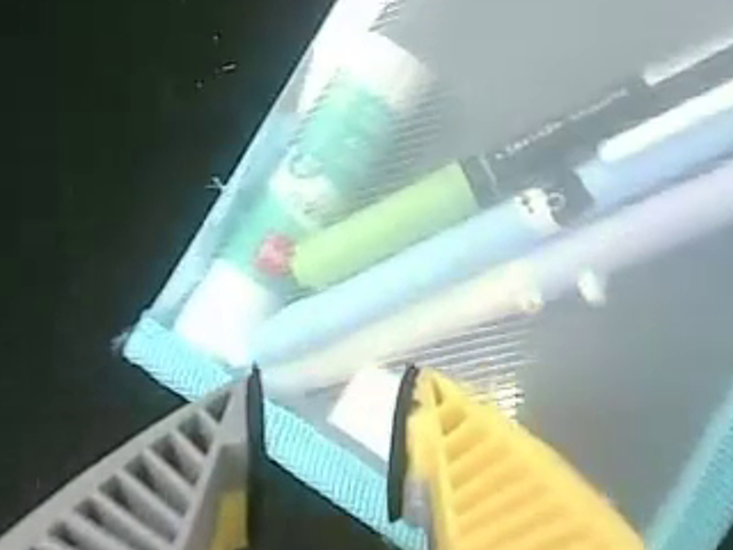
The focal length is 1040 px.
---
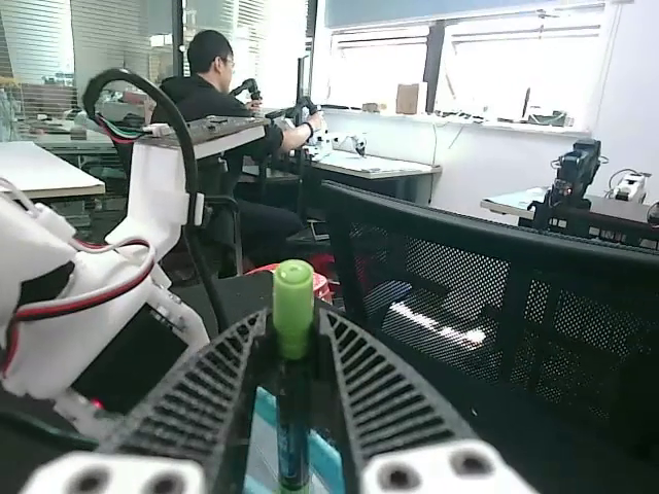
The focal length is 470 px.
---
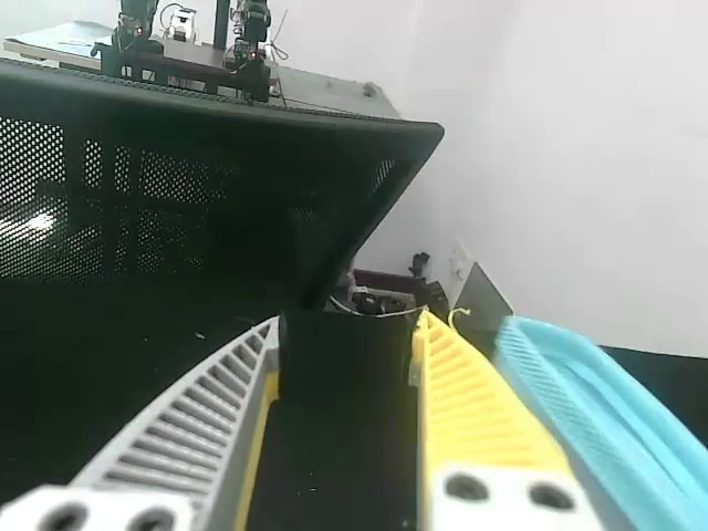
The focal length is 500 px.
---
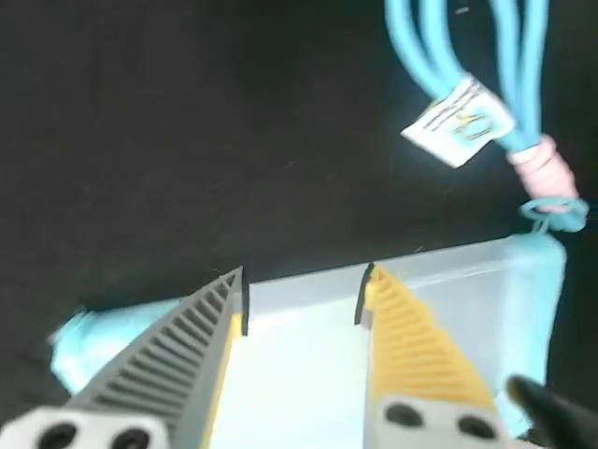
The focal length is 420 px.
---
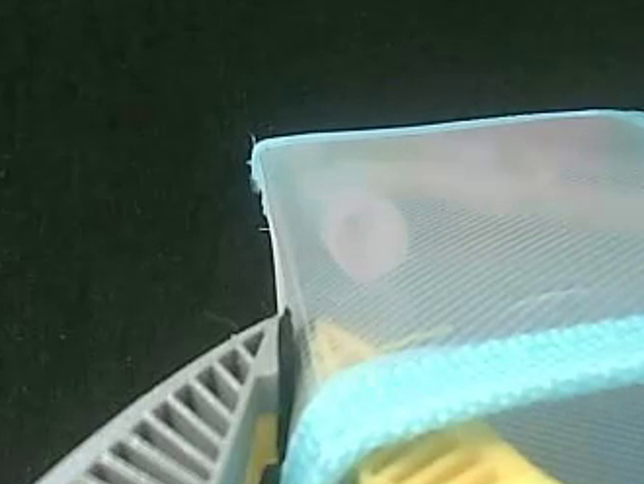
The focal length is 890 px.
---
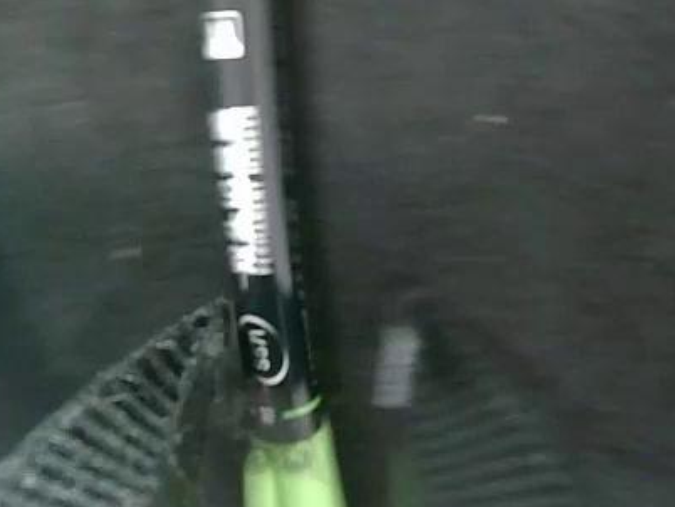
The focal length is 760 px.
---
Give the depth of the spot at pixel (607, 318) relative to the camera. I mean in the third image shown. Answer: 989mm
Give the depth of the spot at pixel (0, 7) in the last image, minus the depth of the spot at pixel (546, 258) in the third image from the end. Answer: -85mm
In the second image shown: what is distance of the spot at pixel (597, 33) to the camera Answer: 2033mm
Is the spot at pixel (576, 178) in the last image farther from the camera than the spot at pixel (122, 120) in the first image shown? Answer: No
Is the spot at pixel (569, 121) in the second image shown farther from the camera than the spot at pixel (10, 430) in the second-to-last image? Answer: Yes
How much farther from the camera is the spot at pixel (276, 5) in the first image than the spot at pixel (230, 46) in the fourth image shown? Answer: 159mm
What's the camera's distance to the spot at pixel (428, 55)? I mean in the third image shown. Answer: 1605mm
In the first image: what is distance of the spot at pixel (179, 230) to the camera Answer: 275mm
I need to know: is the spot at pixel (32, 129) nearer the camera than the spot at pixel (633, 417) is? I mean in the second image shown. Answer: No
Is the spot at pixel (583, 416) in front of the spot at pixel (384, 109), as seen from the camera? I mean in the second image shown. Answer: Yes
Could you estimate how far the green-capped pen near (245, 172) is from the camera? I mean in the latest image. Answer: 104mm
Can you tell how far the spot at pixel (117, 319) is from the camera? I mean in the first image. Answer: 263mm
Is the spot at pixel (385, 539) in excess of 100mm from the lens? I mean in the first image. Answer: Yes
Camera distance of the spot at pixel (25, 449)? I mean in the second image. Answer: 388mm
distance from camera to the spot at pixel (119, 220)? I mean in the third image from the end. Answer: 186mm
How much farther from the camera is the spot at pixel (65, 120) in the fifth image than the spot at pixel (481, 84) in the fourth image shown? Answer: 145mm
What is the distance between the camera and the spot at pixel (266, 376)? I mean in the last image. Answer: 115mm
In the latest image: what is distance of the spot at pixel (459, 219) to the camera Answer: 119mm
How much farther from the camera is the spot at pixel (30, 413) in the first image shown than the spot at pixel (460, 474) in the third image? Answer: 171mm
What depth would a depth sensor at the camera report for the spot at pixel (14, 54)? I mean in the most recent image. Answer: 112mm
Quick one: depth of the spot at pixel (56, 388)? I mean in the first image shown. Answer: 255mm
